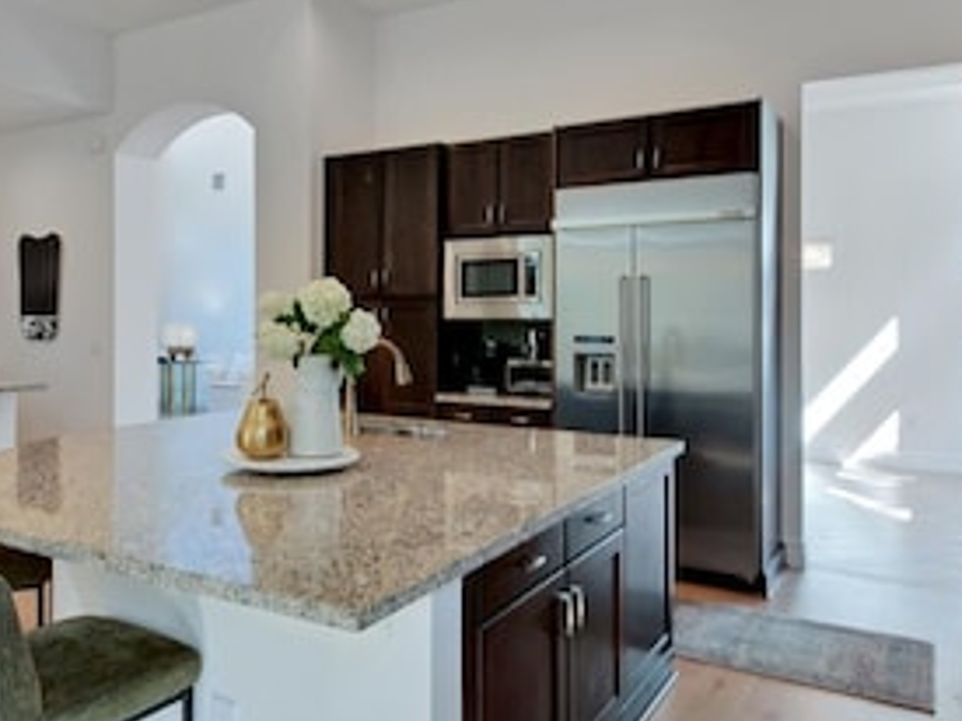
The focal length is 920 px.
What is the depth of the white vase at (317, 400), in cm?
271.1
